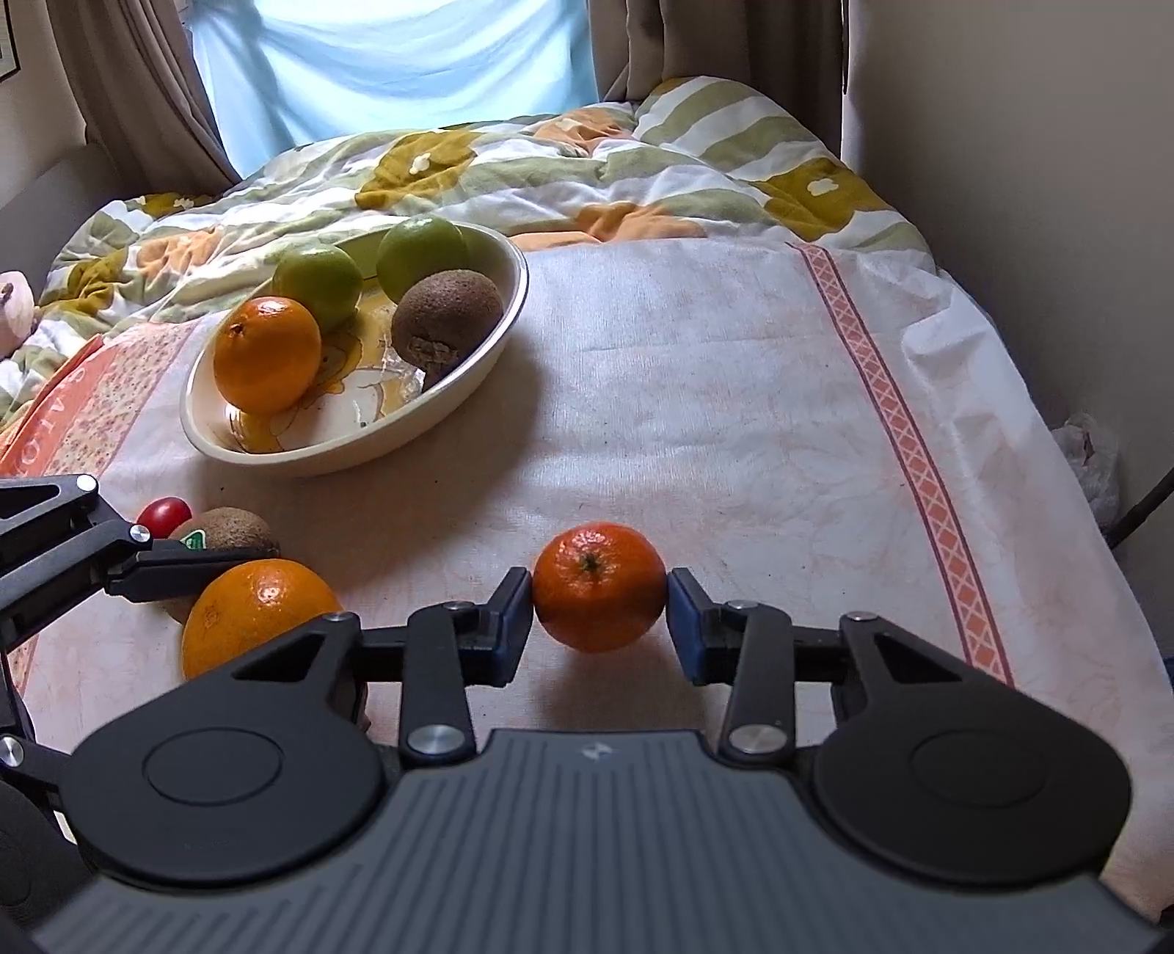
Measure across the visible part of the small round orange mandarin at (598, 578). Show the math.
Physical size: about 3.3 cm
Endpoints: (596, 522), (602, 653)
Size in pixels = sqrt((602 - 596)^2 + (653 - 522)^2) = 131 px
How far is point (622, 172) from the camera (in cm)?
75.7
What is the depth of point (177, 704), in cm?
5.0
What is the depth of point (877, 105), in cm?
89.8
